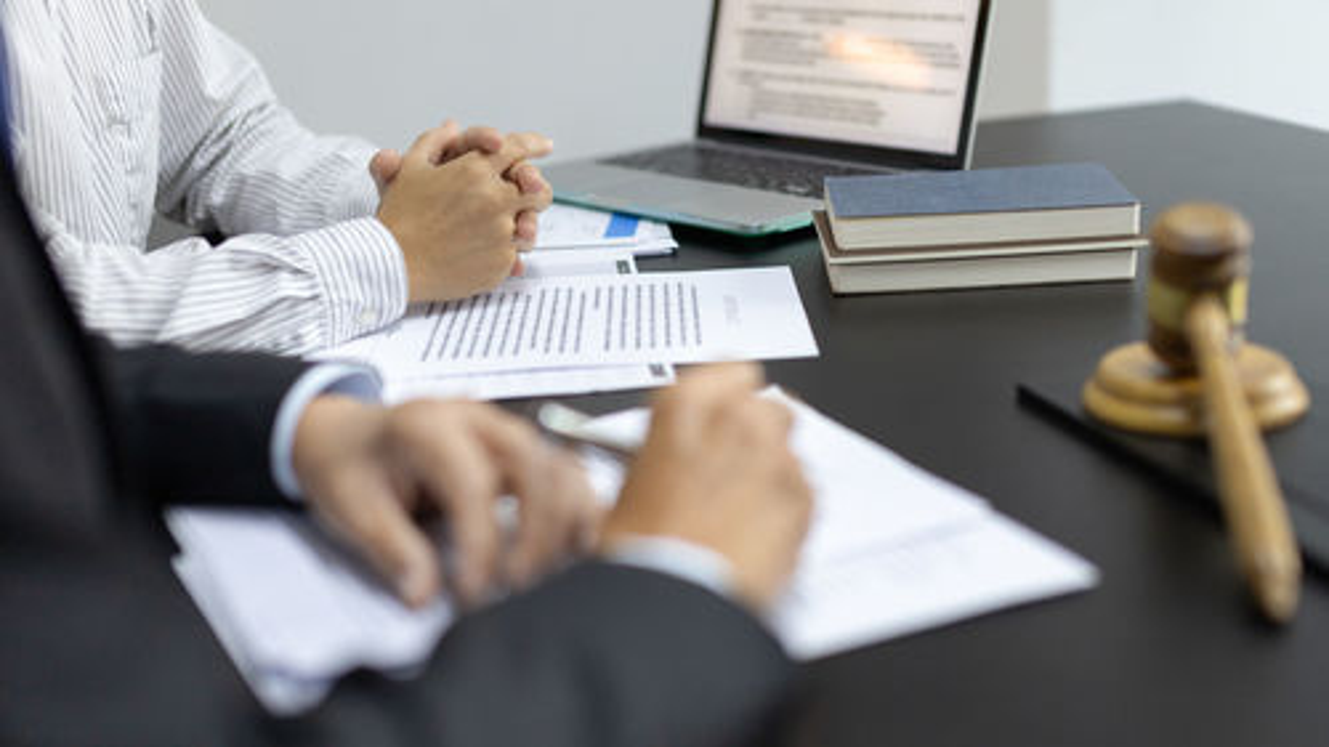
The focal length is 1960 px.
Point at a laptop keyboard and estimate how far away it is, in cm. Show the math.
Position in the image: (737, 168)
Endpoints: (604, 160), (875, 171)
Span in the image = sqrt((875 - 604)^2 + (171 - 160)^2) = 271 px
Physical span ≈ 21.4 cm
Distance from the camera = focal length * physical span / span in the image = 1960 * 21.4 / 271 = 154.8 cm
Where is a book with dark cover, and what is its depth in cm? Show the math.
Position in the image: (976, 264)
Endpoints: (827, 267), (1133, 261)
Span in the image = sqrt((1133 - 827)^2 + (267 - 261)^2) = 306 px
Physical span ≈ 19.3 cm
Distance from the camera = focal length * physical span / span in the image = 1960 * 19.3 / 306 = 123.6 cm
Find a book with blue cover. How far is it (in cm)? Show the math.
Position in the image: (979, 206)
Endpoints: (827, 211), (1138, 203)
Span in the image = sqrt((1138 - 827)^2 + (211 - 203)^2) = 311 px
Physical span ≈ 19.4 cm
Distance from the camera = focal length * physical span / span in the image = 1960 * 19.4 / 311 = 122.3 cm
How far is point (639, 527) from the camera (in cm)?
82.9
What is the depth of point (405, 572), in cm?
83.3
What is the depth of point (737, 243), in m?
1.399
